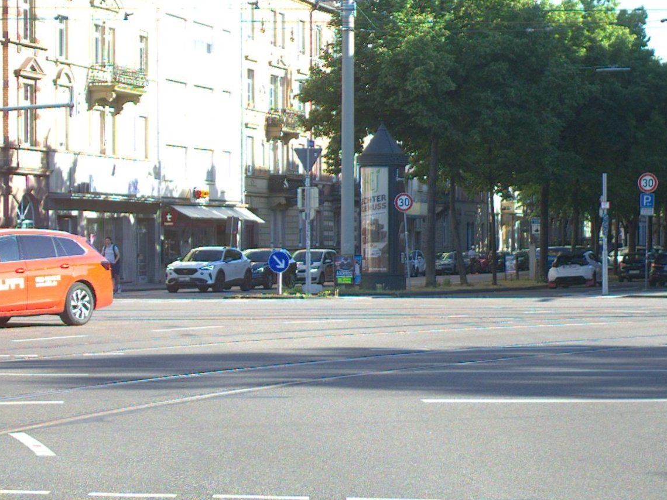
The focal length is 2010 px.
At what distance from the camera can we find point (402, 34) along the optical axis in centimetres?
6898

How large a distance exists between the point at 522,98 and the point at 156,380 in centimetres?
5096

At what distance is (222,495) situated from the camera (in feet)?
36.1

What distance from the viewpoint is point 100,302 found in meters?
30.5

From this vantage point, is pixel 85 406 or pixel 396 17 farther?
pixel 396 17

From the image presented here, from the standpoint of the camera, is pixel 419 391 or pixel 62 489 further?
pixel 419 391

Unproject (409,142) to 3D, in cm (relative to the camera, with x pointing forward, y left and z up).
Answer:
(6524, -248, 346)

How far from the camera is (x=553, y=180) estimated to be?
78685 mm

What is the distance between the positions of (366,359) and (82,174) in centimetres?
5669

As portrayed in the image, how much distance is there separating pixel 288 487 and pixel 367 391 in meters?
6.40

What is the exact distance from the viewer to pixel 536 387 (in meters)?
18.5

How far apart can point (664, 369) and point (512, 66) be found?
48.2 m

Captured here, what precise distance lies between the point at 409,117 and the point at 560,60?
575cm

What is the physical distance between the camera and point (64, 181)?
7663 centimetres

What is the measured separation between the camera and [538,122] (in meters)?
69.8

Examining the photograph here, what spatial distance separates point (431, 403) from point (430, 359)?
5.08 meters

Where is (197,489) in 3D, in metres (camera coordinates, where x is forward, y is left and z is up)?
(11.10, 0.75, -1.32)

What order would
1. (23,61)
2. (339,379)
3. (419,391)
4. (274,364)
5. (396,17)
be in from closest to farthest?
(419,391) < (339,379) < (274,364) < (396,17) < (23,61)

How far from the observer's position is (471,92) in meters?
70.5

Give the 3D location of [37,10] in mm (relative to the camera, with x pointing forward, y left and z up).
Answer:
(74331, 10965, 8782)

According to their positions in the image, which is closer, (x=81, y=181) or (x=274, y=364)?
(x=274, y=364)

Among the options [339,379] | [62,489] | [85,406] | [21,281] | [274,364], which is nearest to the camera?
[62,489]

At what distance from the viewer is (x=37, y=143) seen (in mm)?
74017
